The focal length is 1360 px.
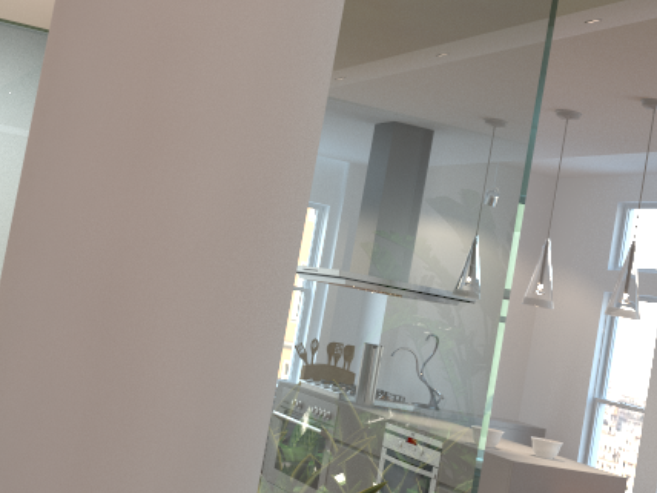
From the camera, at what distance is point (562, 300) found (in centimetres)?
1076

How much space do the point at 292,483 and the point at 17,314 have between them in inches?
70.8

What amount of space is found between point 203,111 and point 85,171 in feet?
0.45

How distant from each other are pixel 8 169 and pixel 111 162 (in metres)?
4.37

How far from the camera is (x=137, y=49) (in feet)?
4.58

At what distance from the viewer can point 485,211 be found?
8.33ft

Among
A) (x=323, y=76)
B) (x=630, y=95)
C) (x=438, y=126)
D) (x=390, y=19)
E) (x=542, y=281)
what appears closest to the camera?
(x=323, y=76)

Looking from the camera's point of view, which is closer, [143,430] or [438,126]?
[143,430]

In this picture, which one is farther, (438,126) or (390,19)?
(390,19)

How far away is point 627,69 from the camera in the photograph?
223 inches

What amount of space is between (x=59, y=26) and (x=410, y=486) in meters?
1.42

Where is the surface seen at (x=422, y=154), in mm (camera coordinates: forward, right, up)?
(2825, 195, 191)

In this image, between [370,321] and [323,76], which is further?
[370,321]

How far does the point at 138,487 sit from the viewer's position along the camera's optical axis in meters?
1.38

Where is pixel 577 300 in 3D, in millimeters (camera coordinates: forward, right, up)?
(10564, 1905, -406)

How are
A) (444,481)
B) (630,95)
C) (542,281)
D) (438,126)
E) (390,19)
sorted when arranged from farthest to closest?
1. (542,281)
2. (630,95)
3. (390,19)
4. (438,126)
5. (444,481)

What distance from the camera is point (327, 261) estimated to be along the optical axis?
319 cm

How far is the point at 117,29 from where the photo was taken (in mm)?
1406

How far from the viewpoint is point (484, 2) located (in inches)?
106

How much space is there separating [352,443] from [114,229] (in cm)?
159

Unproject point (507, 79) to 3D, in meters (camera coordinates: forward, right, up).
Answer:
(2.55, 0.33, 0.31)

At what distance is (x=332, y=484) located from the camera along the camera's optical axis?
116 inches

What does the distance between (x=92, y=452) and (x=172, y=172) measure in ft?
0.96
